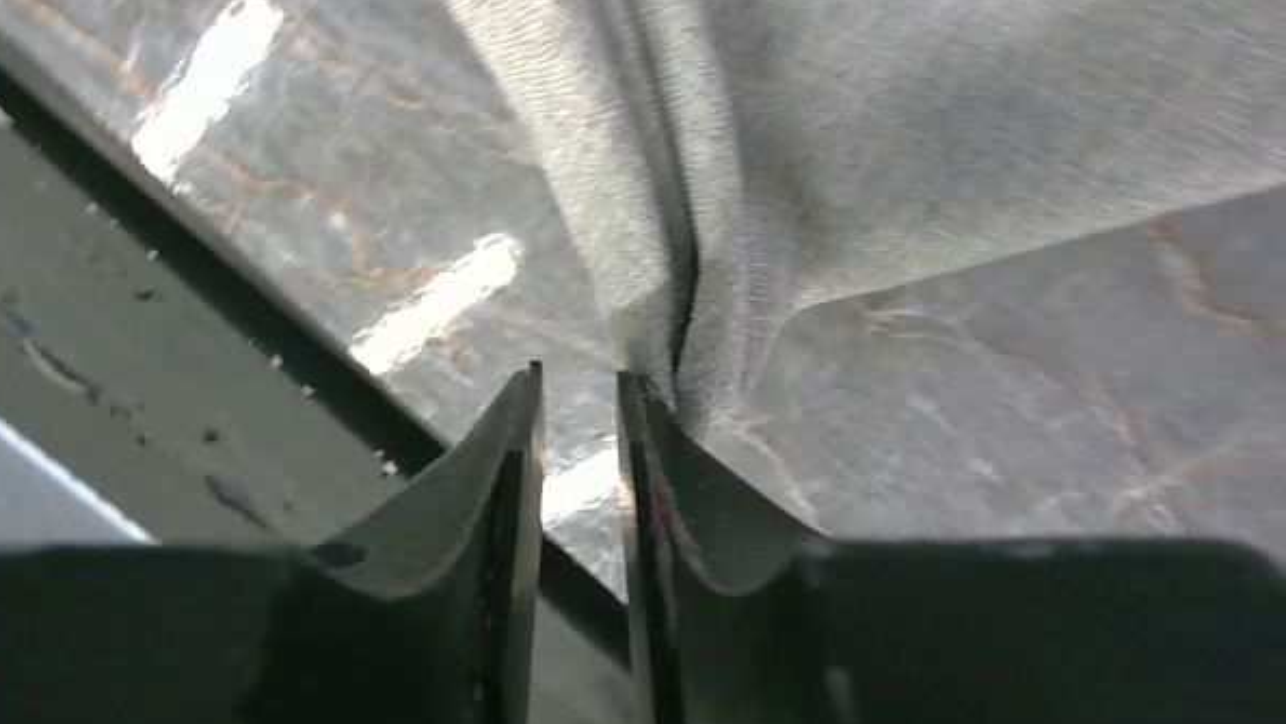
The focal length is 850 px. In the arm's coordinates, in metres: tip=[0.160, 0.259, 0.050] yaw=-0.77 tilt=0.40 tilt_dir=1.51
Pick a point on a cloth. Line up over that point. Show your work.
Cloth: at (837, 24)
Going straight down, the gripper lands at: (608, 321)
Gap right in the picture ≈ 0.035 m
Gap up in the picture ≈ 0.056 m
Picture right, in the arm's axes = (cos(yaw), sin(yaw)) = (cos(-0.77), sin(-0.77)) = (0.718, -0.696)
Picture up, in the arm's axes = (-sin(yaw), cos(yaw)) = (0.696, 0.718)
Move = gap right * picture right + gap up * picture up = 0.035 * (0.718, -0.696) + 0.056 * (0.696, 0.718) = (0.064, 0.016) m
Goal = tip + move = (0.160, 0.259) + (0.064, 0.016) = (0.224, 0.275) m
Distance to move = sqrt(0.064^2 + 0.016^2) = 0.066 m
Lined up to begin with (within 0.02 m)? 0.066 >= 0.02, so no
